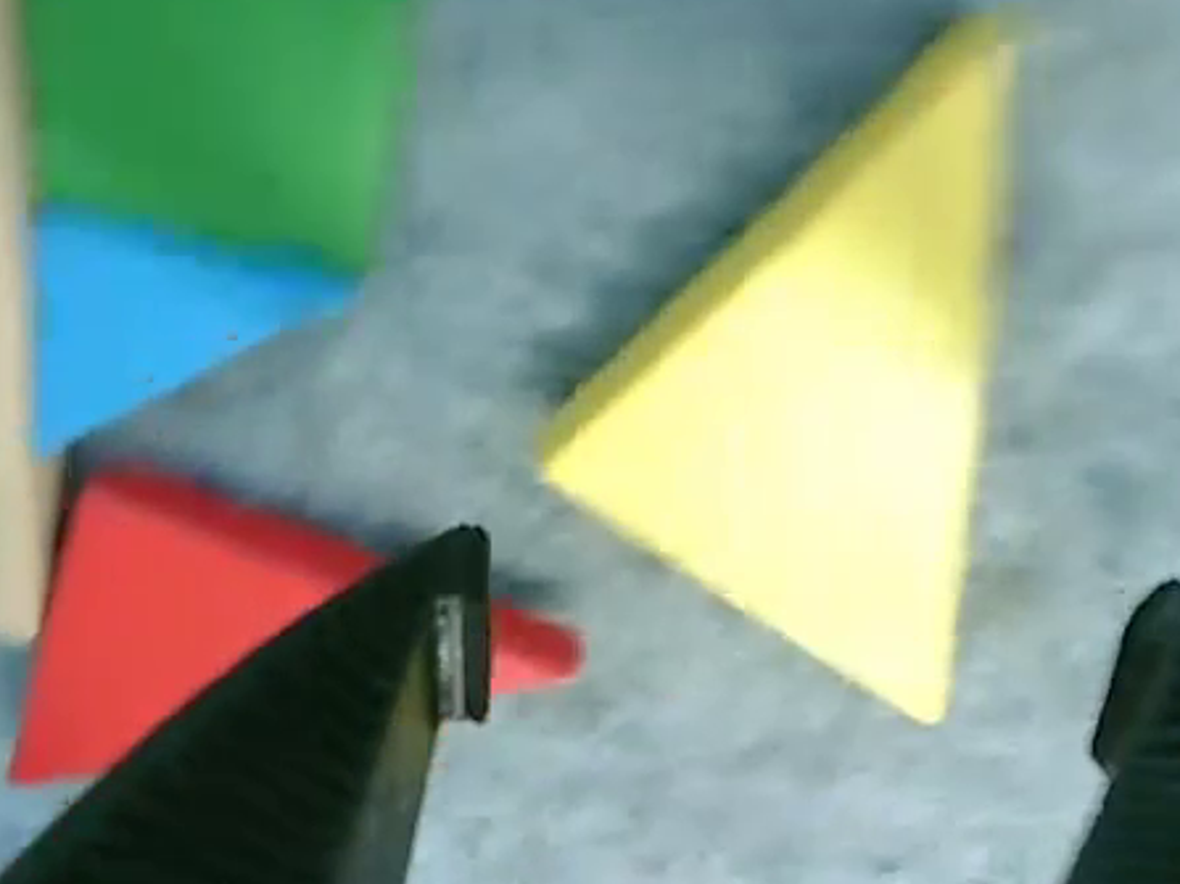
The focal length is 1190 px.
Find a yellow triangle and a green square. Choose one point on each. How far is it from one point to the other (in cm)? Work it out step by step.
Yellow triangle: at (782, 434), depth ~ 13.1 cm
Green square: at (220, 43), depth ~ 11.2 cm
Gap in the image plane ~ 6.8 cm
Depth gap = 13.1 - 11.2 = 1.9 cm
Straight-line distance = sqrt(gap in the image plane**2 + depth gap**2) = sqrt(6.8**2 + 1.9**2) = 7.1 cm
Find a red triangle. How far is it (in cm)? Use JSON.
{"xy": [178, 579], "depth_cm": 15.5}
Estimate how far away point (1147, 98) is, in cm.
11.7
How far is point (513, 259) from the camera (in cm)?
13.3
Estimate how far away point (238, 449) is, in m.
0.152
